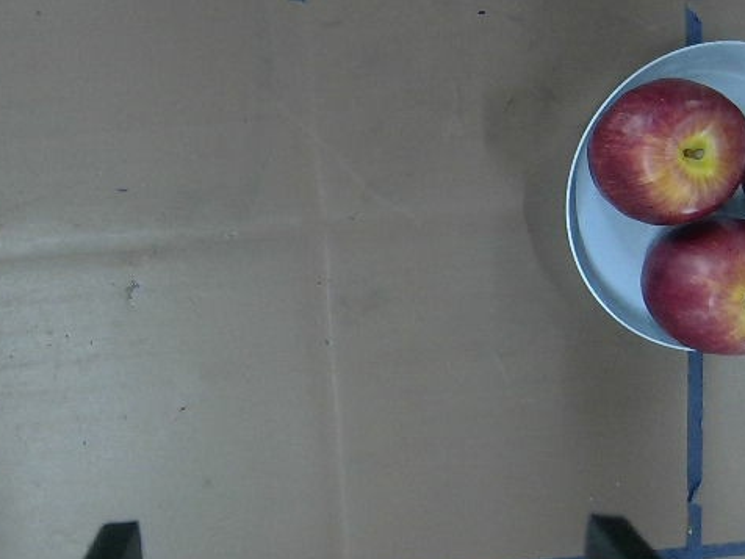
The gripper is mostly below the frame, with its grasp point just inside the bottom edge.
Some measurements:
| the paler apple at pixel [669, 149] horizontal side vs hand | right |
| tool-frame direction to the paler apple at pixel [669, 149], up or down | up |
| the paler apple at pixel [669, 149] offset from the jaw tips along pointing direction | 22.3 cm |
